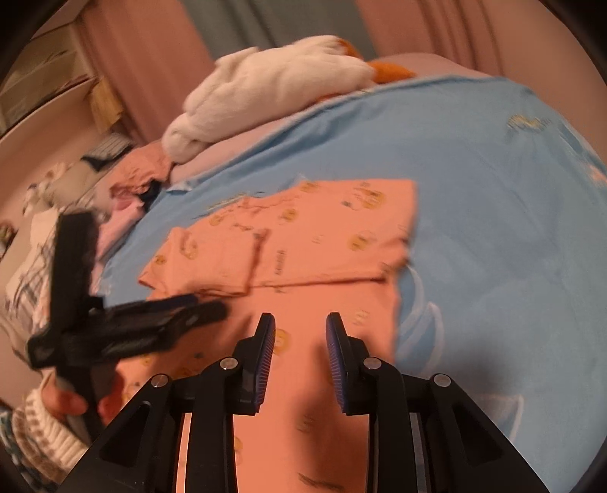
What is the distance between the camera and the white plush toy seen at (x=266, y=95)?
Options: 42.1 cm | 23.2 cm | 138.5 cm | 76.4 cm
42.1 cm
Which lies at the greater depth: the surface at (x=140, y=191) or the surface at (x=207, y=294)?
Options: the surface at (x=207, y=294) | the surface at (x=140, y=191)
the surface at (x=140, y=191)
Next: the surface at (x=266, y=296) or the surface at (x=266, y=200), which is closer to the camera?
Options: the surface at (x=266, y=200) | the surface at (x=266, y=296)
the surface at (x=266, y=296)
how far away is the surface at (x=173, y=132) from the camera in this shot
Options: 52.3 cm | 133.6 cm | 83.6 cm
52.3 cm
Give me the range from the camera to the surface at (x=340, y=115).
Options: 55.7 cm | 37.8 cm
37.8 cm
